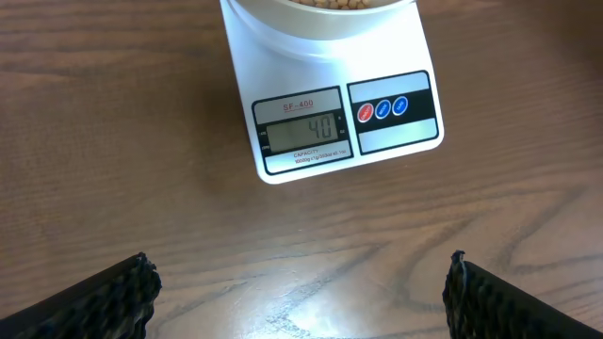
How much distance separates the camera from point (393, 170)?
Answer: 251 mm
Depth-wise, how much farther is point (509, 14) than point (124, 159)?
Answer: 50 mm
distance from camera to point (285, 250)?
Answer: 236 mm
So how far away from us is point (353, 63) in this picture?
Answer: 231 mm
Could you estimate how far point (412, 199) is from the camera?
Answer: 251 mm
